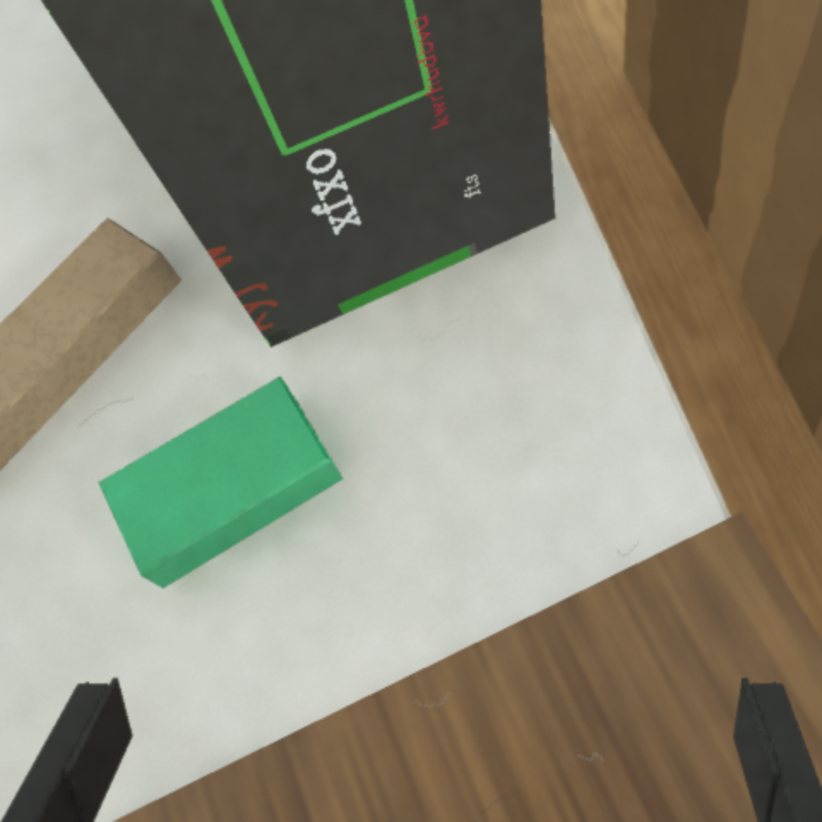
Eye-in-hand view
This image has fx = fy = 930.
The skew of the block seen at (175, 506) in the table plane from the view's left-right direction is 30°.
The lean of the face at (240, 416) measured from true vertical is 90°.
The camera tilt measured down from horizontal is 63°.
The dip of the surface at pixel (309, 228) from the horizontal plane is 90°.
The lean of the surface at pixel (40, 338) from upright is 90°.
